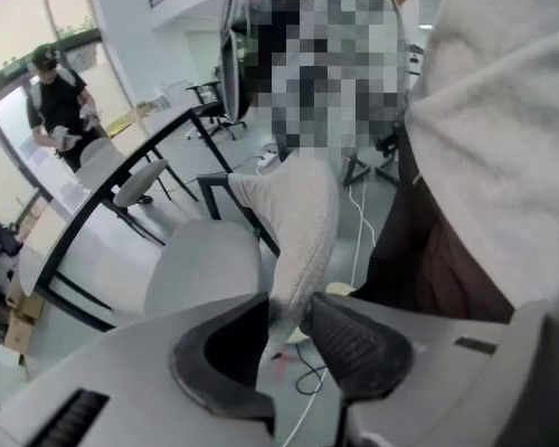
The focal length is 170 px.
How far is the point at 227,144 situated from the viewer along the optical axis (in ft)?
6.34

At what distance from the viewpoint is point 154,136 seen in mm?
570

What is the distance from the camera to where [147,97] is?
8.450 feet

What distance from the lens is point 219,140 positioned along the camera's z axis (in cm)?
203.5

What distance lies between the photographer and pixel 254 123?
7.167 ft

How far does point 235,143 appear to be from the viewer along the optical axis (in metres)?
1.92

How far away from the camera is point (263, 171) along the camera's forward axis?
5.073 ft
